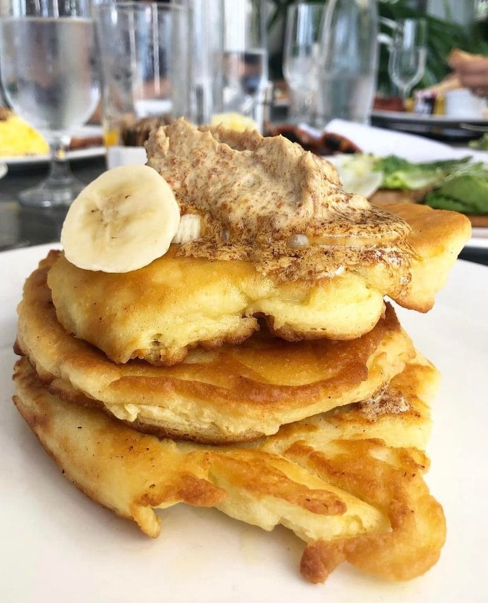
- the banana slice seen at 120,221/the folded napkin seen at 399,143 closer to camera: the banana slice
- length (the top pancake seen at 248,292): 0.112 m
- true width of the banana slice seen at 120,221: 0.029 m
